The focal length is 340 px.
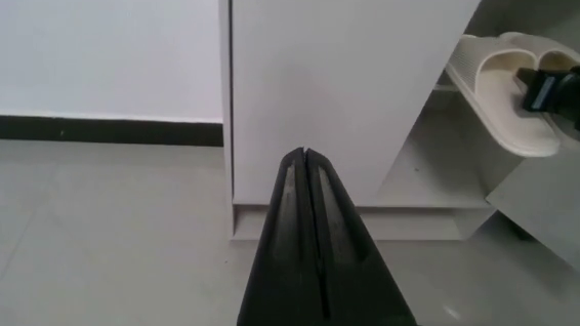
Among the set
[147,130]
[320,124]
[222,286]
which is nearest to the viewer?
[320,124]

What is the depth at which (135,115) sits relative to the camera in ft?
2.38

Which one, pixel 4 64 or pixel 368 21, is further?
pixel 4 64

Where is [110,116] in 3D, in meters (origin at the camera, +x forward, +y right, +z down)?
(0.722, -0.403, -0.104)

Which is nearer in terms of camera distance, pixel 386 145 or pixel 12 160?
pixel 386 145

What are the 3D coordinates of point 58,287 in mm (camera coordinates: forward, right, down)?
(558, -413, 222)

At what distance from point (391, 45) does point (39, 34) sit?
62.3cm

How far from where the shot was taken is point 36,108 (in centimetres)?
69.1

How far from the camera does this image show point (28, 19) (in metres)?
0.57

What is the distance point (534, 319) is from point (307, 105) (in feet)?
2.12

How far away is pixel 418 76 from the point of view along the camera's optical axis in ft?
1.33

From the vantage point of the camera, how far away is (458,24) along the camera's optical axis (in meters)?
0.36

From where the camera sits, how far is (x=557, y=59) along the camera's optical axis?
434mm

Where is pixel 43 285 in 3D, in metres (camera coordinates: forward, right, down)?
(0.557, -0.440, 0.218)

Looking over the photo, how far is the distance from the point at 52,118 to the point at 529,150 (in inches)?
33.81

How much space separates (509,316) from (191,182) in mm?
707

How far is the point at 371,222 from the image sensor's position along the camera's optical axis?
2.339 ft

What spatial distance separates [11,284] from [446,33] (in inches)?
30.45

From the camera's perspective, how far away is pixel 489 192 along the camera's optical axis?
0.65 meters

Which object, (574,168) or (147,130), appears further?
(147,130)

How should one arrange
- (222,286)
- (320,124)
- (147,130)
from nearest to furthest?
1. (320,124)
2. (222,286)
3. (147,130)

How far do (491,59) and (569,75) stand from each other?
3.85 inches

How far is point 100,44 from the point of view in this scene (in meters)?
0.61
